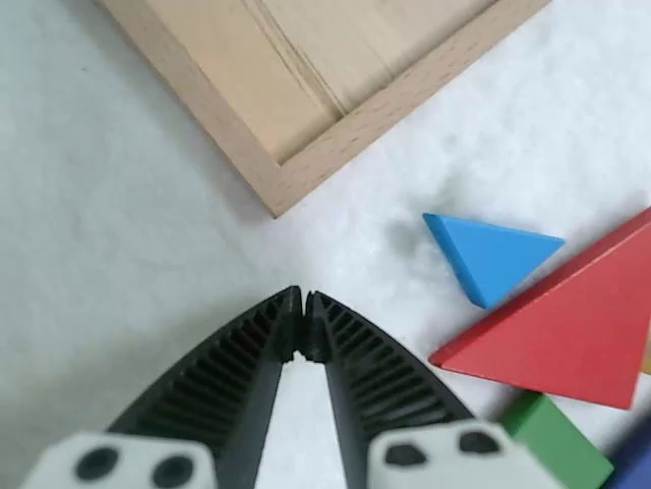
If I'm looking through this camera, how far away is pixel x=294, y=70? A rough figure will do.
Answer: 13 centimetres.
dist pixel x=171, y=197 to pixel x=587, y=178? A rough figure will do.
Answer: 13 centimetres.
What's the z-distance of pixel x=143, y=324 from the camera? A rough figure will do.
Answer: 12 centimetres.
